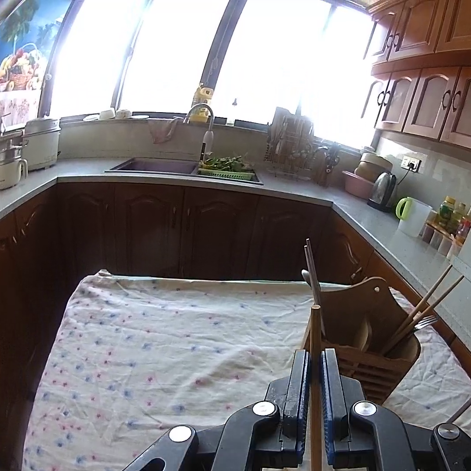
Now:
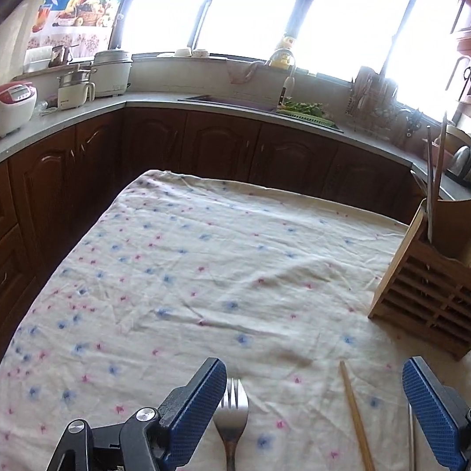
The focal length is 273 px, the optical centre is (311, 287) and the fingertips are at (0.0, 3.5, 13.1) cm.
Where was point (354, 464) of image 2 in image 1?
out of view
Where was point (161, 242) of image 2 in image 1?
[113, 358]
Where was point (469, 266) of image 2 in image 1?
[360, 348]
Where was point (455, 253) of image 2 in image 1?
[351, 334]
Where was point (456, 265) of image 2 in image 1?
[348, 350]
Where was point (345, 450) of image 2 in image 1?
out of view
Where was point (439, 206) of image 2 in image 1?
[330, 297]
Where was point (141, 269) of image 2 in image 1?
[104, 387]
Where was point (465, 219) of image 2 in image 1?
[357, 302]
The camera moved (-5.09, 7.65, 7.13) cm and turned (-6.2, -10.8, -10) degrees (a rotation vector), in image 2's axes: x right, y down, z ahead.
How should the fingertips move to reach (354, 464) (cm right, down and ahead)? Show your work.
Match in image 1: out of view, so can't triangulate
Estimated depth ≈ 18.4 cm
Right of the camera ≈ 3.5 cm
Down from the camera ≈ 14.2 cm
Offset = (right, down, depth) - fingertips = (3.5, 14.2, 18.4) - (0.0, 3.5, 13.1) = (3.5, 10.7, 5.3) cm
If I closed now, would that point be between the fingertips? no
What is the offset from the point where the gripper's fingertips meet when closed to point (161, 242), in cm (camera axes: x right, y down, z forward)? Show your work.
Match in image 1: (113, 358)
Lens distortion: too large to triangulate
Estimated depth ≈ 30.0 cm
Right of the camera ≈ -18.8 cm
Down from the camera ≈ -5.7 cm
Offset = (right, down, depth) - fingertips = (-18.8, -5.7, 30.0) - (0.0, 3.5, 13.1) = (-18.8, -9.2, 16.9) cm
If I closed now, would that point be between the fingertips? no
